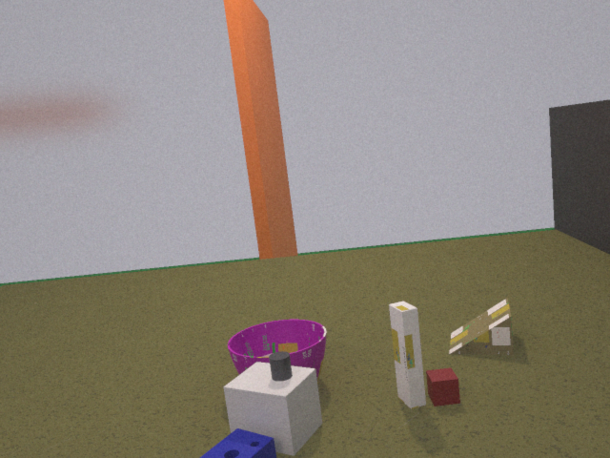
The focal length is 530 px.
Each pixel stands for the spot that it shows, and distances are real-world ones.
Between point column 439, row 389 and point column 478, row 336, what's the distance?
About 13.6 cm

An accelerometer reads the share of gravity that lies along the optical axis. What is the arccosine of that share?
About 81 degrees

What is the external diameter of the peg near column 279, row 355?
About 2.1 cm

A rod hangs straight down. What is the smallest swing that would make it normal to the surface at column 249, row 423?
About 90 degrees

